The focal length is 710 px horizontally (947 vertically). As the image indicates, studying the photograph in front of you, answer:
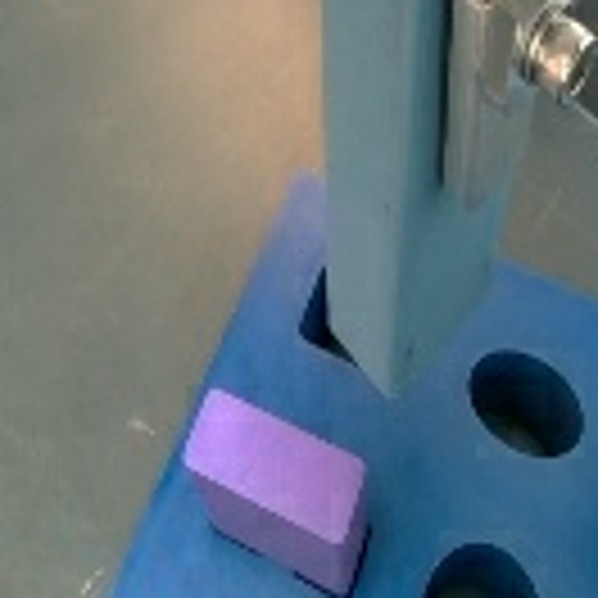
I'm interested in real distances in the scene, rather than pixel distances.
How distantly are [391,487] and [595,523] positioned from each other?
76 mm

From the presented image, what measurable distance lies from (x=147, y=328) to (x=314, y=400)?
11.0 centimetres

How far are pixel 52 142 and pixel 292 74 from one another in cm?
13.4

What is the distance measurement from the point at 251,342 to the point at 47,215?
15.1 cm

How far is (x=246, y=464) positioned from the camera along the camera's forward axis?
0.218 meters

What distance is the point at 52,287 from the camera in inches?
14.45

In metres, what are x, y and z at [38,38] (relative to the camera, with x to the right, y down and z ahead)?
(-0.152, -0.116, 0.432)

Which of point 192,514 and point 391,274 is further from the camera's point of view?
point 192,514

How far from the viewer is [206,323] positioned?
0.353 meters

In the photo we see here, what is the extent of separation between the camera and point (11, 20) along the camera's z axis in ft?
1.438

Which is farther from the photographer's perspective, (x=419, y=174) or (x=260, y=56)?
(x=260, y=56)

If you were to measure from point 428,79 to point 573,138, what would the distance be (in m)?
0.289

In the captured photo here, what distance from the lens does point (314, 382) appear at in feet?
0.926

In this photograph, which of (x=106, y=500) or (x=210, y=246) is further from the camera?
(x=210, y=246)

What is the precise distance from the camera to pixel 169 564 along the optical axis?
26.2 cm

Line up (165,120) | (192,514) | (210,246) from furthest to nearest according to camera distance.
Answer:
(165,120)
(210,246)
(192,514)

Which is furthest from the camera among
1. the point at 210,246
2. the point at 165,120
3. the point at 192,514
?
the point at 165,120

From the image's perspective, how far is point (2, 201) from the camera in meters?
0.389

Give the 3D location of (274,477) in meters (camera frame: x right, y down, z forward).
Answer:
(-0.007, 0.040, 0.216)

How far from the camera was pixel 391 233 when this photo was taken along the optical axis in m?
0.148

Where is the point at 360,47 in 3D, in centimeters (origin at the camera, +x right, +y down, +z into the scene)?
(1.1, -3.5, 12.8)

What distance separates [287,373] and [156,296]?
10.3 centimetres

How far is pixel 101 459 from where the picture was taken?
1.088ft
